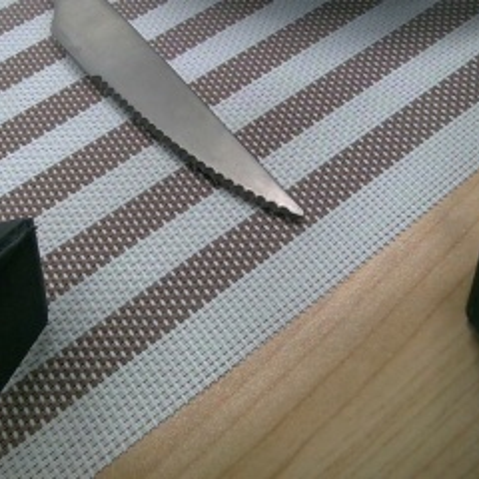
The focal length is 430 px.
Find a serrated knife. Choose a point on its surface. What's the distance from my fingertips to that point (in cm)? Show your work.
Where the fingertips would meet: pixel (268, 264), depth ≈ 11.2 cm
Serrated knife: pixel (176, 110), depth ≈ 11.8 cm
Forward = object depth - fingertip depth = 11.8 - 11.2 = 0.6 cm
Right of the fingertips ≈ -2.5 cm
Down from the fingertips ≈ -4.2 cm
Distance = sqrt(forward^2 + right^2 + down^2) = sqrt(0.6^2 + (-2.5)^2 + (-4.2)^2) = 4.9 cm
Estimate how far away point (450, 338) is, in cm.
9.3
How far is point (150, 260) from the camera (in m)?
0.104
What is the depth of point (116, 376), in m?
0.093
